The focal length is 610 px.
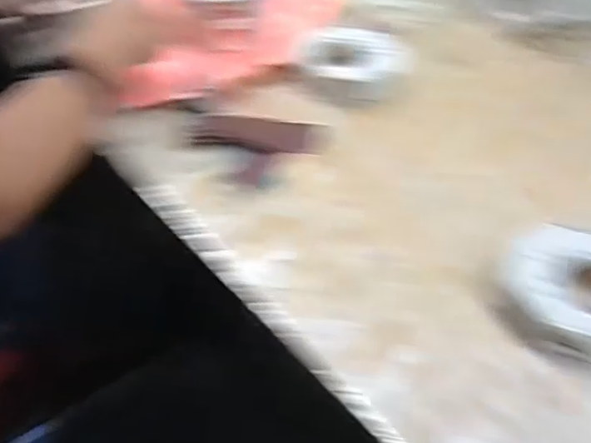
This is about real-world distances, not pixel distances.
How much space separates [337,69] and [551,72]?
262mm

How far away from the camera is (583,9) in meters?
0.822

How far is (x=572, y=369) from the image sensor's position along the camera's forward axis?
1.574 feet

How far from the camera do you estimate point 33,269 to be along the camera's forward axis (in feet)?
2.924

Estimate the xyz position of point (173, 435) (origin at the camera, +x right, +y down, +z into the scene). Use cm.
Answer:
(-20.2, 35.3, 101.6)

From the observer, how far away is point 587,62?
2.517 feet

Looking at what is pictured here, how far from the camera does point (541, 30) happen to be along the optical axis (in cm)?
81.7

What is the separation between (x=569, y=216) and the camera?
0.607 metres

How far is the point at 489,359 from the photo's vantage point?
48.5 cm

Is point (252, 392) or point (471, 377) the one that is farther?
point (252, 392)

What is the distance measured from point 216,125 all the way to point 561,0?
498 mm

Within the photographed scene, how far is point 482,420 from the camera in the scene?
0.452m

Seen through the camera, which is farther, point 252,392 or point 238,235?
point 252,392

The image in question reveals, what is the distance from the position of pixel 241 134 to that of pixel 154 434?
1.913 ft

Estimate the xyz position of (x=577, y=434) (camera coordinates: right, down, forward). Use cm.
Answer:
(20.7, 15.6, 45.1)

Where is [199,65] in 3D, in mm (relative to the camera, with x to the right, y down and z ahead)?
(-110, -178, 701)

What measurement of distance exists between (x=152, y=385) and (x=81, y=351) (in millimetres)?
133

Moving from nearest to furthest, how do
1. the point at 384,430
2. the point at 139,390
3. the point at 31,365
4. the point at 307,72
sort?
1. the point at 384,430
2. the point at 307,72
3. the point at 31,365
4. the point at 139,390

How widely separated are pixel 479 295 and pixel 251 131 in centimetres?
30.3

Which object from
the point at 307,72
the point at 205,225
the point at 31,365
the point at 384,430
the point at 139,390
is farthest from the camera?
the point at 139,390

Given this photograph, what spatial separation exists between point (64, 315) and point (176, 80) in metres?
0.445

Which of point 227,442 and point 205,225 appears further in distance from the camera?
point 227,442

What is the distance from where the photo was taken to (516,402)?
1.524ft
